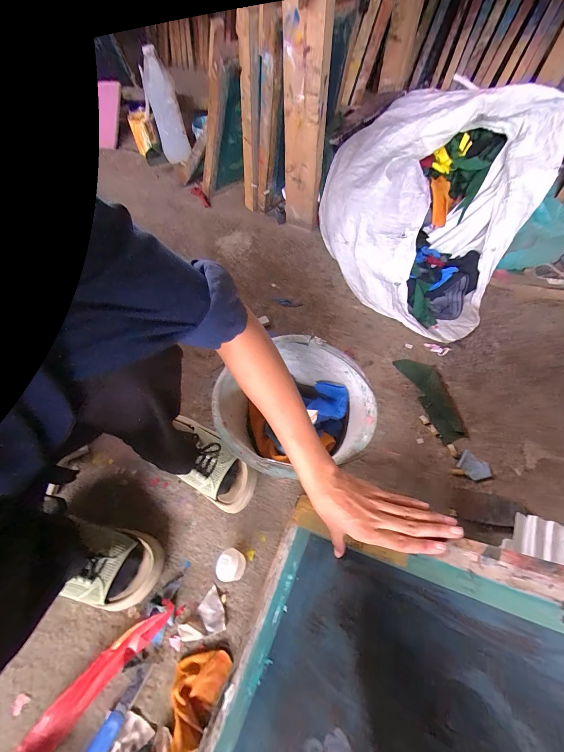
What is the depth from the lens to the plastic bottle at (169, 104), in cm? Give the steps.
Edge pixels: (146, 44), (178, 164)
Real size across the view ~ 49.3 cm
Size in the image = sqrt((178 - 146)**2 + (164 - 44)**2) = 124 px
Focal length ~ 290 px
Distance = focal length * real size / size in the image = 290 * 49.3 / 124 = 115.3 cm
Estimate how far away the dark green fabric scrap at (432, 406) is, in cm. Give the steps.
Edge pixels: (408, 359), (459, 440)
Real size across the view ~ 20.7 cm
Size in the image = sqrt((459 - 408)**2 + (440 - 359)**2) = 96 px
Distance = focal length * real size / size in the image = 290 * 20.7 / 96 = 62.5 cm
